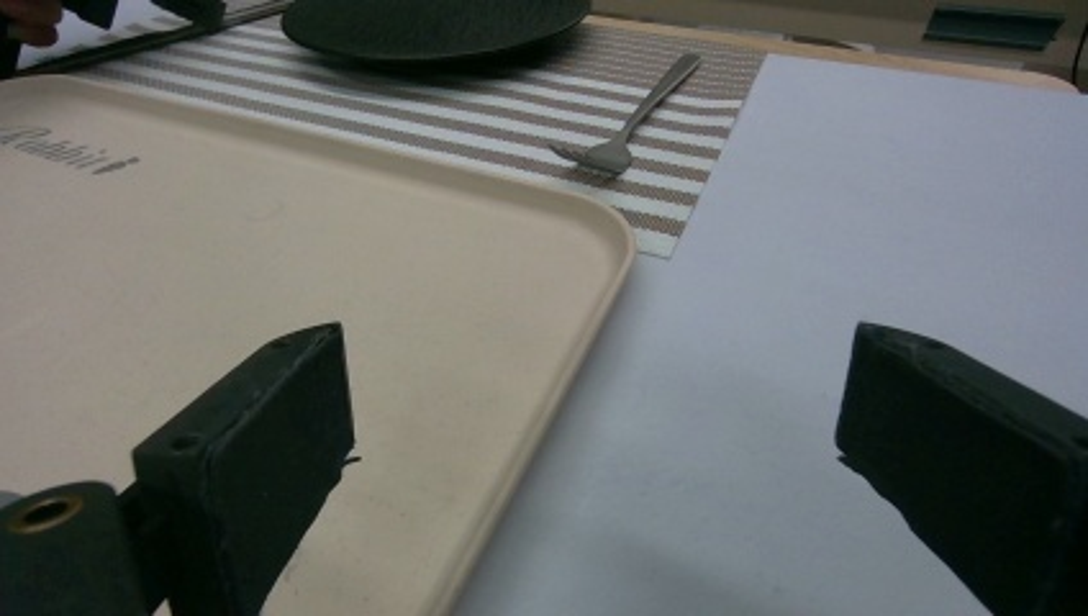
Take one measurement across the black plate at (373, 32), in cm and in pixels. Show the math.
True size ~ 17.3 cm
Opposite edges: (286, 32), (560, 32)
Size in pixels = 560 - 286 = 274 px
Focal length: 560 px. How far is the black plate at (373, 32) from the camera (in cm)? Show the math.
Depth = focal length * true size / size in pixels = 560 * 17.3 / 274 = 35.4 cm
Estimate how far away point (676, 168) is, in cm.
26.3
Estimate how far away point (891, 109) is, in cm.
30.7
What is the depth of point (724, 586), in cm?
12.7
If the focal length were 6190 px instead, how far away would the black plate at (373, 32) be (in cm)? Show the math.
Depth = focal length * true size / size in pixels = 6190 * 17.3 / 274 = 390.8 cm
